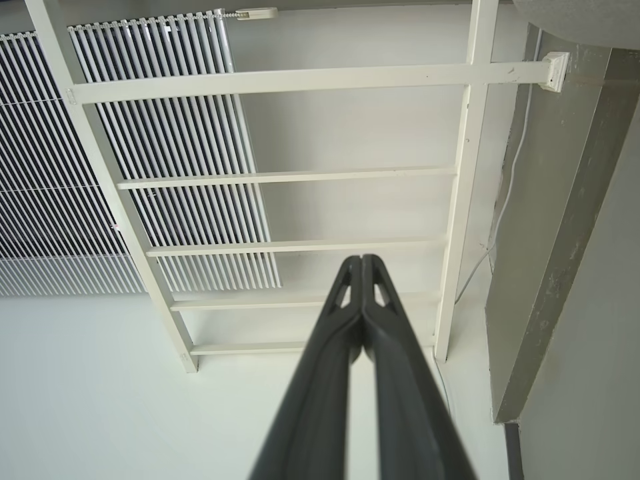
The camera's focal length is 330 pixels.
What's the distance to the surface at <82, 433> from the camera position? I'd say 109.4 cm.
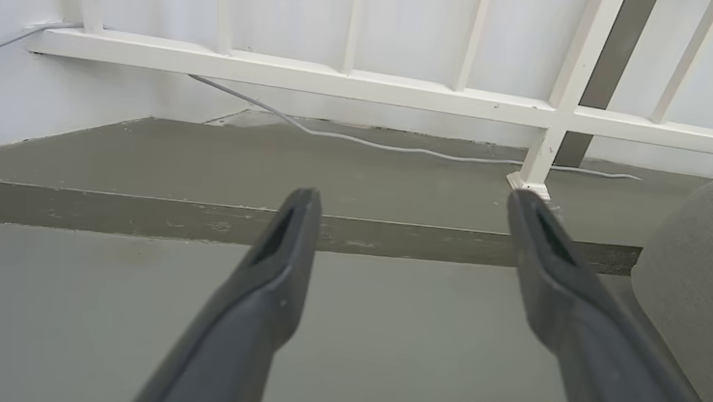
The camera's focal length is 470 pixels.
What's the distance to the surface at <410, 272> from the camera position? I'd say 77.0 cm.
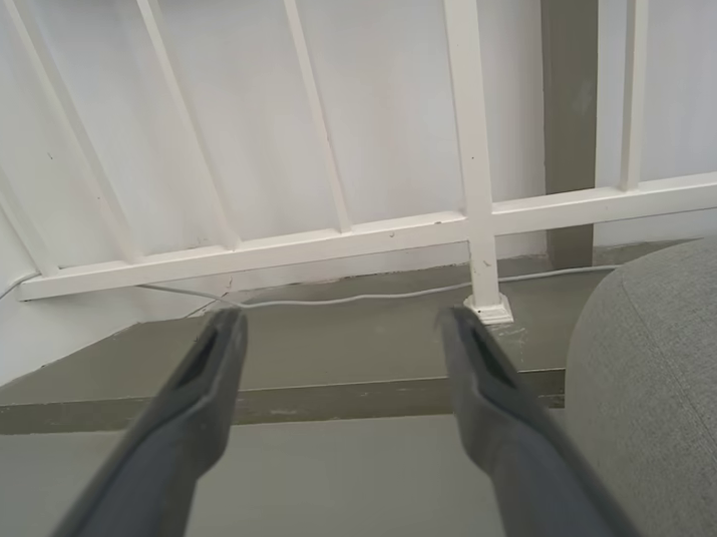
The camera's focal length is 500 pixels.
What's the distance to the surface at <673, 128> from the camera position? I'd say 81.2 cm.
